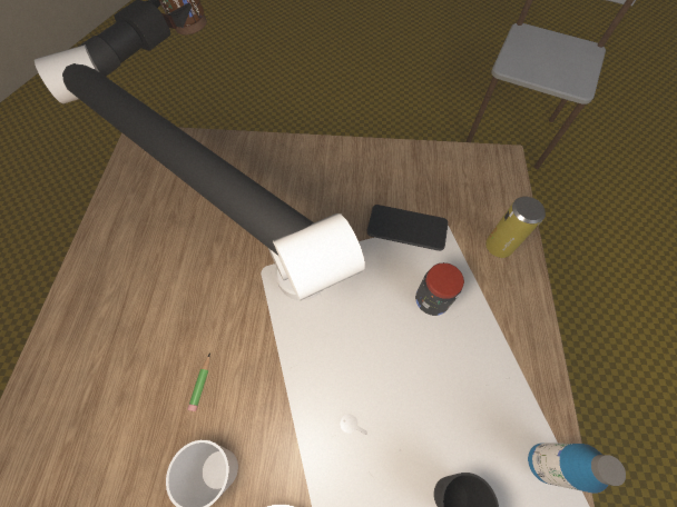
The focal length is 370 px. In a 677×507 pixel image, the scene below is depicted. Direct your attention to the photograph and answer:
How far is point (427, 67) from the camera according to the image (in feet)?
7.721

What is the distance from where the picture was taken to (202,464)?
1.808 ft

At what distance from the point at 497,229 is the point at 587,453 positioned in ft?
1.166

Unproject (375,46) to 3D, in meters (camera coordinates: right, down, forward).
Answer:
(0.247, -1.376, 2.450)

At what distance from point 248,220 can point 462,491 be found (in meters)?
0.486

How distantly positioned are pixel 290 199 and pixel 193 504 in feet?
1.735

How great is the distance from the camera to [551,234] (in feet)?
5.922

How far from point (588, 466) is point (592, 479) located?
1.4 centimetres

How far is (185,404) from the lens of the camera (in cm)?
59.8

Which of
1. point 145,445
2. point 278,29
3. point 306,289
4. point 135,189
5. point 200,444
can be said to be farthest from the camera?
point 278,29

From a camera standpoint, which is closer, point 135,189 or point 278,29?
point 135,189

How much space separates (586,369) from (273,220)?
64.34 inches

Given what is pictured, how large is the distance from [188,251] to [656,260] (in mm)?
2046

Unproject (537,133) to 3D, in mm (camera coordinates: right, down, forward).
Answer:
(1123, -678, 2095)

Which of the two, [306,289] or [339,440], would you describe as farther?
[339,440]

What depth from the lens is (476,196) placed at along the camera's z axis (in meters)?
0.775

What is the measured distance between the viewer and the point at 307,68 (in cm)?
235.4

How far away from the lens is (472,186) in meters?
0.786

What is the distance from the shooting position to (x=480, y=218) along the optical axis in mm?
750

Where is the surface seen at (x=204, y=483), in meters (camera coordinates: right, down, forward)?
(-0.194, 0.332, 0.544)

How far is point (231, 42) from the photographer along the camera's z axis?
8.110 ft

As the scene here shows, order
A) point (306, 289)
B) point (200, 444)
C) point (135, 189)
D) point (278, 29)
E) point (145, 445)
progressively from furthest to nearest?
point (278, 29) → point (135, 189) → point (145, 445) → point (200, 444) → point (306, 289)
